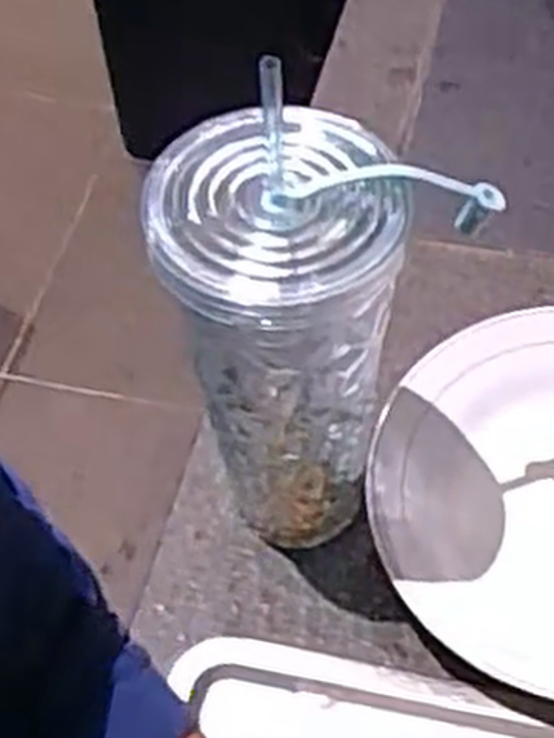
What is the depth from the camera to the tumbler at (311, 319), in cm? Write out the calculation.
Opposite edges: (435, 171), (258, 537)
Physical size across the line of sight: about 18.7 cm
Apparent size = sqrt((435 - 258)^2 + (537 - 171)^2) = 407 px
Focal length: about 1170 px
Depth = focal length * physical size / apparent size = 1170 * 18.7 / 407 = 53.8 cm
